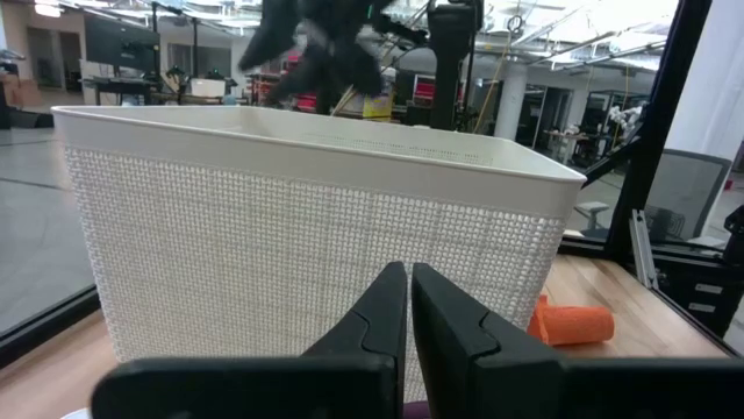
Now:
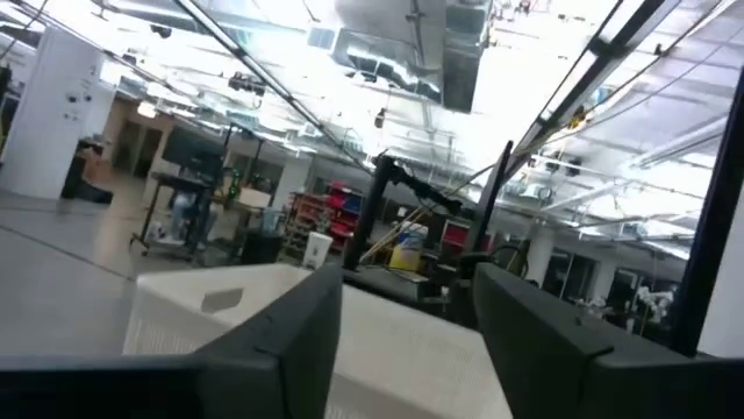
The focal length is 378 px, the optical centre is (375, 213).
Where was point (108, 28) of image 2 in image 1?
out of view
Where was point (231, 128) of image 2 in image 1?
[156, 13]
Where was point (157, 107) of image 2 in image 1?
[58, 2]
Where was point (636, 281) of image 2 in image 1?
[608, 102]
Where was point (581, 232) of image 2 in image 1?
[554, 61]
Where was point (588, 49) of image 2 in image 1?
out of view
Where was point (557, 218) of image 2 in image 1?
[528, 50]
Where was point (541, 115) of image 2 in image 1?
out of view
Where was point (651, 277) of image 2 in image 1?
[622, 96]
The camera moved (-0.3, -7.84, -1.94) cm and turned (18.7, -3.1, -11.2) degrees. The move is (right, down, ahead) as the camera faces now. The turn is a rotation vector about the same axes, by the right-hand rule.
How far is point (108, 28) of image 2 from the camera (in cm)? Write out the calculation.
In image 1: out of view, so can't triangulate
Depth by eye ≈ 446.0 cm
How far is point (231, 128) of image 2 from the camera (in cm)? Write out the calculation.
In image 1: (156, 13)
Lens distortion: small
Corrected for the turn = (156, 13) rotated by (-18.7, 3.1, 11.2) degrees = (231, 124)
Disparity in y = 124 - 128 = -4 px, too small to triangulate
Depth by eye ≈ 492.9 cm
